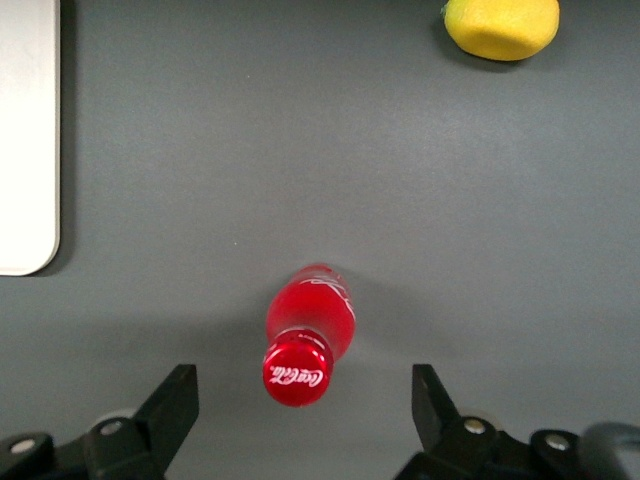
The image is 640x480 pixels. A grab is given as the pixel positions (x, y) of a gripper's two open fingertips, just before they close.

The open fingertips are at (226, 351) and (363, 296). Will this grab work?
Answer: Yes

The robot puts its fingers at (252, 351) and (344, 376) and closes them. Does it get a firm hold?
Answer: Yes

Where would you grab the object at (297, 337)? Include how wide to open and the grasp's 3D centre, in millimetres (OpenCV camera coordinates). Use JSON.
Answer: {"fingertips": [[250, 336], [354, 362]], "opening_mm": 49, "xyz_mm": [-10, 50, 176]}

